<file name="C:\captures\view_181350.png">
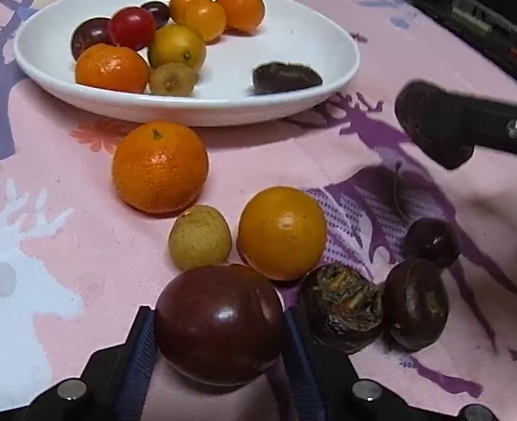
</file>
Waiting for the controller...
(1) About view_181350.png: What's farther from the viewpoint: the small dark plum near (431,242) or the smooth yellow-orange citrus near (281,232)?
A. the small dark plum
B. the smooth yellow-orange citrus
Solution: A
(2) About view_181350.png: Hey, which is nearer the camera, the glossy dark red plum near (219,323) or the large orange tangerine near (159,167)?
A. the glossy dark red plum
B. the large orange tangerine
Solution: A
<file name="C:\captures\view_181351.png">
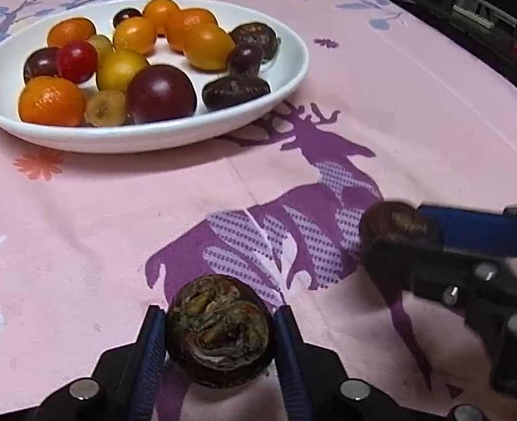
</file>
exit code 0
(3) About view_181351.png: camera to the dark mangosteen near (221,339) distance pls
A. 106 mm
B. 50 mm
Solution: A
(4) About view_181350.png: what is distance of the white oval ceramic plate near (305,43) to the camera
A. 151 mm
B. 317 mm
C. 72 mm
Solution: B
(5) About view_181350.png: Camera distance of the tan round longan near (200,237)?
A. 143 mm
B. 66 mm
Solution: A
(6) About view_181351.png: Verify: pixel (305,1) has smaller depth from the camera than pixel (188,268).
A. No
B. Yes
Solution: A
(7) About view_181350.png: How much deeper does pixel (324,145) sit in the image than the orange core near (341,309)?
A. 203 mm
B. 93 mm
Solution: B
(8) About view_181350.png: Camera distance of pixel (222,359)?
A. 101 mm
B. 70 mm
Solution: A
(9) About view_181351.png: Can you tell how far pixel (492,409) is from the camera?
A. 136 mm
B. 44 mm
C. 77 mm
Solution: A
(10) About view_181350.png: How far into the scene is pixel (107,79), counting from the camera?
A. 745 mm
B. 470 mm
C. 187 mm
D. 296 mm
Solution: C
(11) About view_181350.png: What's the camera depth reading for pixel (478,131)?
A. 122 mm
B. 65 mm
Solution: A
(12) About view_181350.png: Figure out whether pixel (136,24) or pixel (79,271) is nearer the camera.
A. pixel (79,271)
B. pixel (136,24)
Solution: A
